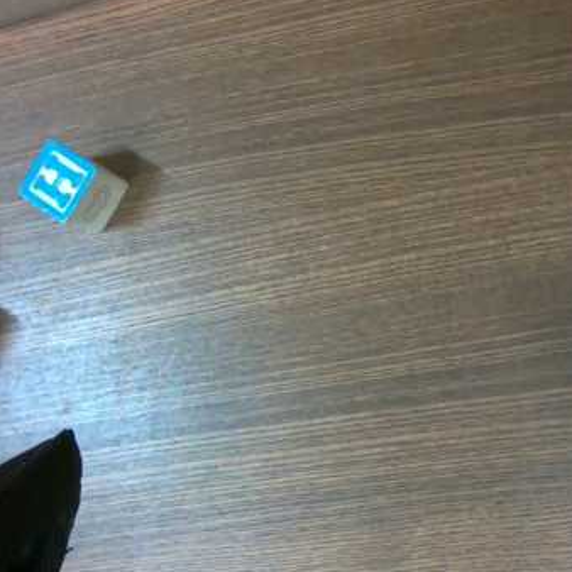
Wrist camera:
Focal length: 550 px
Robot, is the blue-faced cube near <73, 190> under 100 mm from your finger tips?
no
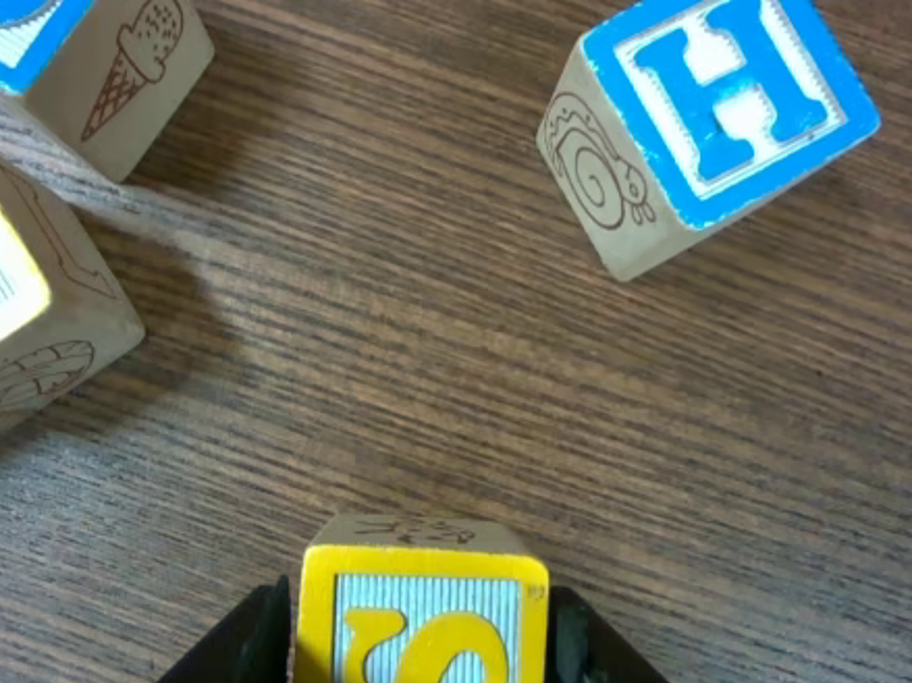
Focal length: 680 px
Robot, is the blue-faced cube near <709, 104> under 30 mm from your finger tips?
no
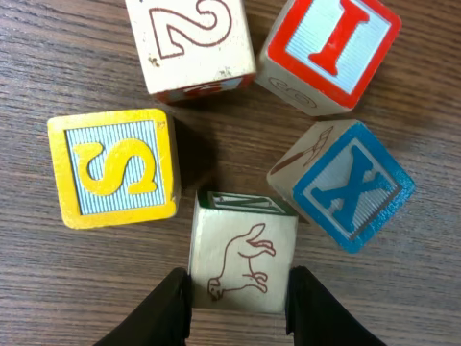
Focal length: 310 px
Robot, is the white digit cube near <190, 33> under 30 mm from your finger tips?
no
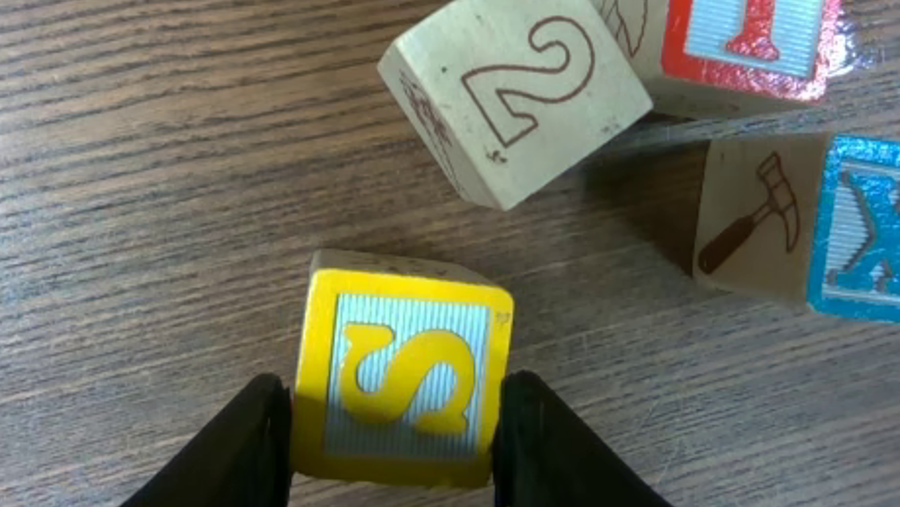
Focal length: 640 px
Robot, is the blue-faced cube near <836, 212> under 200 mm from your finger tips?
yes
